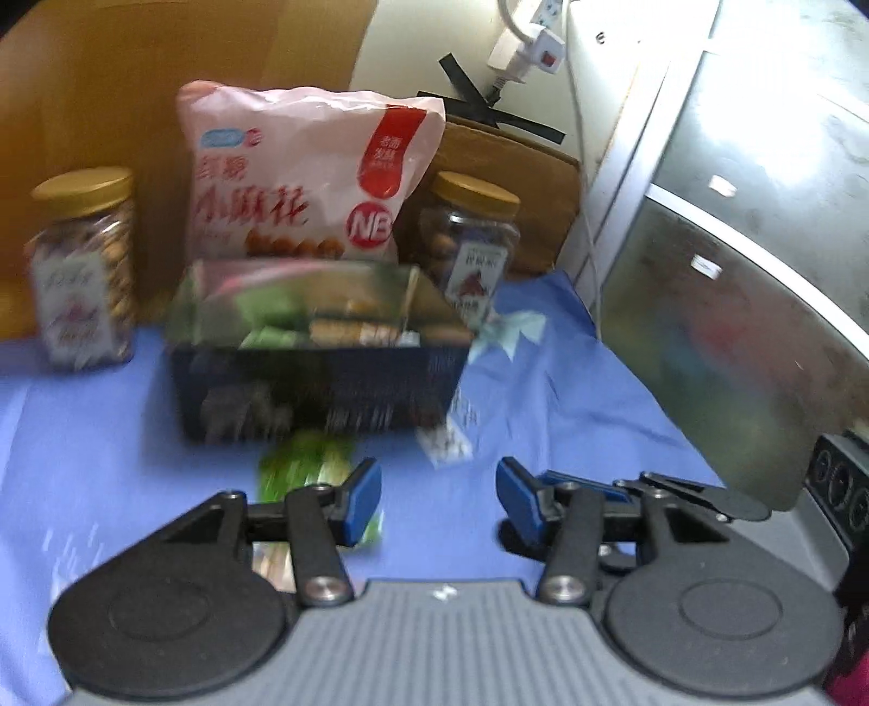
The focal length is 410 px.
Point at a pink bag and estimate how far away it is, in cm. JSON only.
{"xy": [300, 172], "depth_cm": 28.1}
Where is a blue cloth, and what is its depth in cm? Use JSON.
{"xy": [584, 425], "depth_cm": 37.6}
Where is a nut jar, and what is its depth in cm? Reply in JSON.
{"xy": [468, 234], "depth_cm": 37.1}
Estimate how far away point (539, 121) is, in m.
0.439
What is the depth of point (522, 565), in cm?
23.2
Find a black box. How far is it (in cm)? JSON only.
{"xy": [237, 390], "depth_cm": 22.3}
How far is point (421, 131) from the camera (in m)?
0.324
